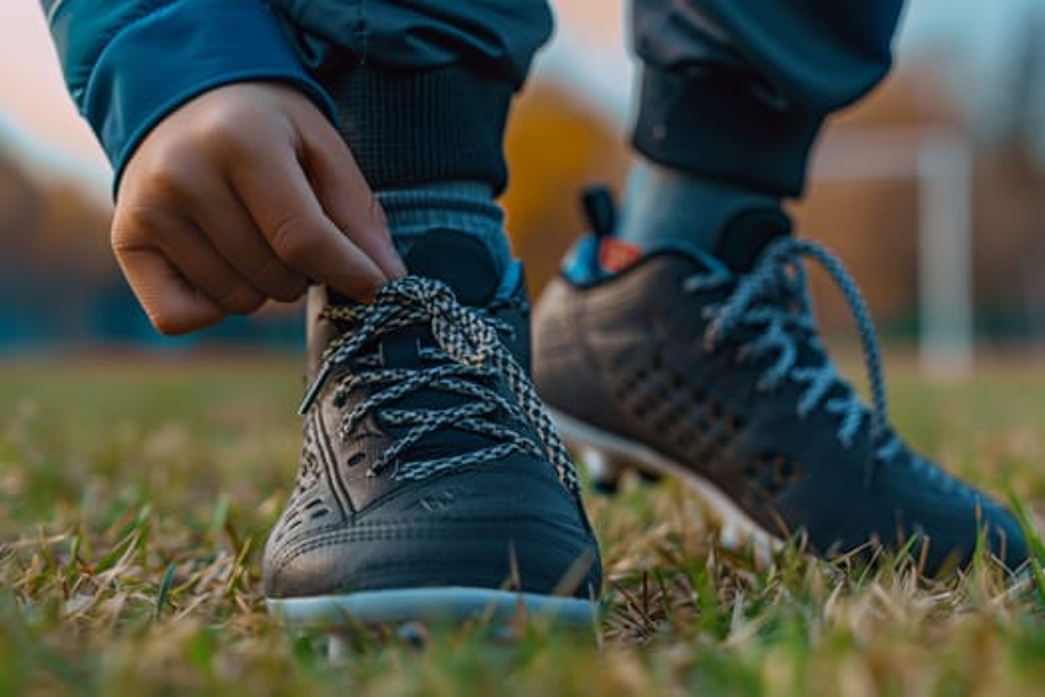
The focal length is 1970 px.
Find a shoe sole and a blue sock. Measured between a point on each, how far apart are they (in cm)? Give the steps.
Shoe sole: pixel (430, 608), depth ≈ 55.8 cm
Blue sock: pixel (683, 208), depth ≈ 80.7 cm
Offset in the image plane ≈ 16.0 cm
Depth offset = 80.7 - 55.8 = 24.9 cm
Total distance = √(offset in the image plane² + depth offset²) = √(16.0² + 24.9²) = 29.6 cm
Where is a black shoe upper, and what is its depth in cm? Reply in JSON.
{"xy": [753, 399], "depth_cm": 76.0}
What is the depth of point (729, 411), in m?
0.766
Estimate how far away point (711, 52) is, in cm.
77.6
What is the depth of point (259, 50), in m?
0.591
